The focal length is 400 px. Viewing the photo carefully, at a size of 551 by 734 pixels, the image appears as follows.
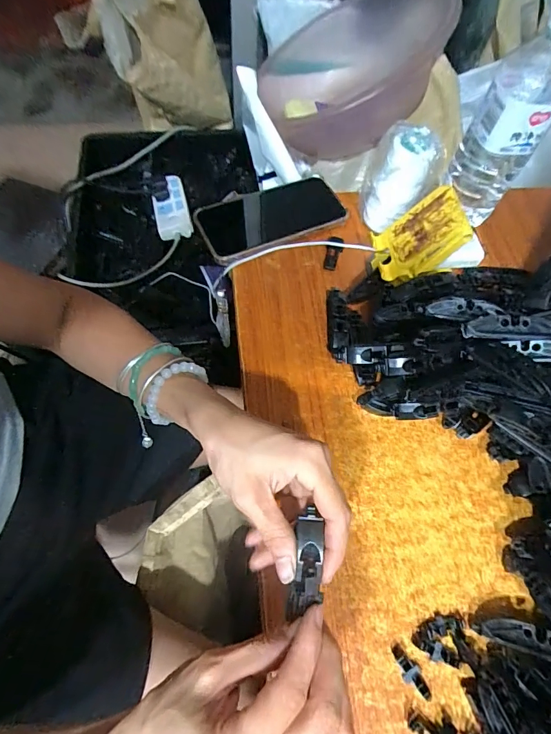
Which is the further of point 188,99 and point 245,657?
point 188,99

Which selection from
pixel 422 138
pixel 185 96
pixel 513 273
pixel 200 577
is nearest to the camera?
pixel 422 138

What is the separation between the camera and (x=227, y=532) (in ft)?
2.289

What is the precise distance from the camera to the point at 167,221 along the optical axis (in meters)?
0.893

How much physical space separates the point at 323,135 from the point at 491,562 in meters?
0.777

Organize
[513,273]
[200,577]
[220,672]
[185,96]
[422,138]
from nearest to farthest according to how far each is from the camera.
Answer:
[220,672] < [422,138] < [513,273] < [200,577] < [185,96]

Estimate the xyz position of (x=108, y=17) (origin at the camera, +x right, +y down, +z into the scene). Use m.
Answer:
(-0.325, -0.678, 0.771)

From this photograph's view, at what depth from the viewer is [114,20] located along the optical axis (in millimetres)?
783

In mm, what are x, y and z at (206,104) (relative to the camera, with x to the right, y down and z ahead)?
(-162, -614, 931)

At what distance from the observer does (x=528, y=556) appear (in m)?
0.308

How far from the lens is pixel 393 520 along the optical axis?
0.331 m

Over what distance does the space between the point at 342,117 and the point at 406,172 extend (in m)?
0.436

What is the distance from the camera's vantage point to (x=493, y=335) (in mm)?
334

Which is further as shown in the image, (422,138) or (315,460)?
(422,138)

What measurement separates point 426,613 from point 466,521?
0.080 meters

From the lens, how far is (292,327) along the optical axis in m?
0.414

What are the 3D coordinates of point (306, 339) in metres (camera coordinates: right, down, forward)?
(0.031, -0.028, 0.405)

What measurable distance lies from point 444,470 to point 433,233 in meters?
0.221

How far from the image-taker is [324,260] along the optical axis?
1.474 feet

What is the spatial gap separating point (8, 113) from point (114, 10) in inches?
44.06

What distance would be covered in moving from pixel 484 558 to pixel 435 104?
659 millimetres

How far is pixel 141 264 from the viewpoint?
914 millimetres

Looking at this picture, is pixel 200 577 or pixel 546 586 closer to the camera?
pixel 546 586
